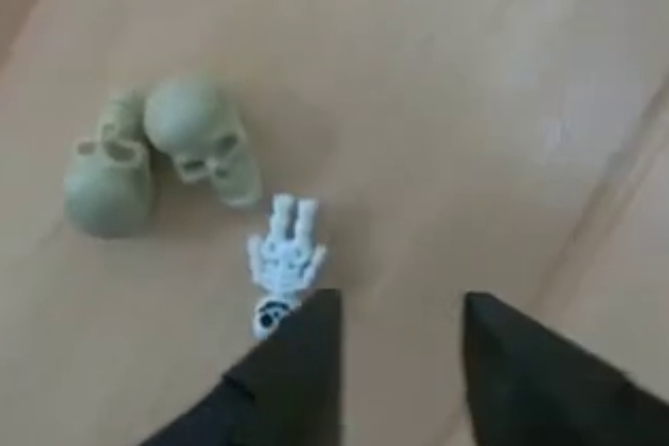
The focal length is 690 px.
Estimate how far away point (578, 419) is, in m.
0.07
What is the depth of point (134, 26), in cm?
16.8
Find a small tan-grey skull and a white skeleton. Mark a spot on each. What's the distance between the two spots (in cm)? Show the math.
Small tan-grey skull: at (196, 132), depth ≈ 15.2 cm
White skeleton: at (285, 255), depth ≈ 16.5 cm
Difference across the image ≈ 3.4 cm
Depth difference = 16.5 − 15.2 = 1.3 cm
Straight-line distance = √(difference across the image² + depth difference²) = √(3.4² + 1.3²) = 3.6 cm
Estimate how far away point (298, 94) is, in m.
0.17
